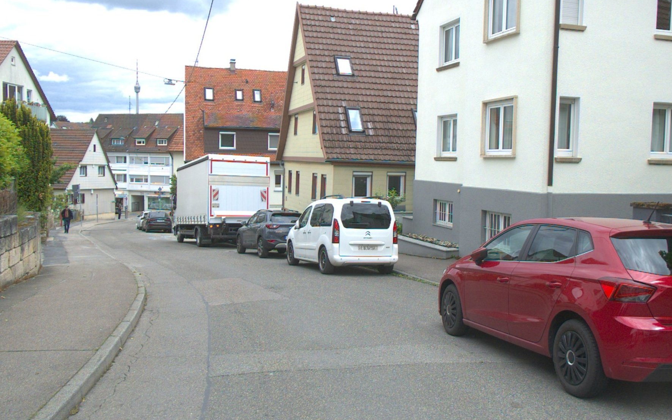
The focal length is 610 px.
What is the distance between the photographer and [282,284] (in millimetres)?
12640

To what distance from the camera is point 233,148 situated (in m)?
44.8

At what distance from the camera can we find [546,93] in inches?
541

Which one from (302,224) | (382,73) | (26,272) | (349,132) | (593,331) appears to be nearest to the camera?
(593,331)

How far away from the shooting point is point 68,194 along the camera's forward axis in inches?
2637

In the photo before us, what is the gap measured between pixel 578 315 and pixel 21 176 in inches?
522

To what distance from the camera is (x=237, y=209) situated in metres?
24.6

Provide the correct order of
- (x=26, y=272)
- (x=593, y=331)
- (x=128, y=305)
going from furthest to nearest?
1. (x=26, y=272)
2. (x=128, y=305)
3. (x=593, y=331)

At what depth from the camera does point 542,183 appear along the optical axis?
549 inches

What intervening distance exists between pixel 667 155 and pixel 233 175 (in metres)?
15.6

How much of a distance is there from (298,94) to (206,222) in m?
8.71

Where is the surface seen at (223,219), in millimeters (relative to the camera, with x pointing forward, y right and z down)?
(24331, -4454, 379)

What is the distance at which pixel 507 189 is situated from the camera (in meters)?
15.2

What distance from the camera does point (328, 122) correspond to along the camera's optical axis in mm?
25656

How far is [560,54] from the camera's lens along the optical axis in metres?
13.6

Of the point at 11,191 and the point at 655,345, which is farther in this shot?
the point at 11,191

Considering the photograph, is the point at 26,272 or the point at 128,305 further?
the point at 26,272

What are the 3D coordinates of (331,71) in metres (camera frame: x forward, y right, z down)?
(27.11, -0.22, -5.86)

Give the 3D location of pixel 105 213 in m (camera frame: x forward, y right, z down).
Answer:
(73.76, -27.70, 0.41)

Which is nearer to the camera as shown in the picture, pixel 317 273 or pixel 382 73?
pixel 317 273

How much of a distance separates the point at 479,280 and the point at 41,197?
2433 centimetres

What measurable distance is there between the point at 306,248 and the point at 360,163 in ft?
31.8

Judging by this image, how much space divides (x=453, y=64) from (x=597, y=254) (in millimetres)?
15716
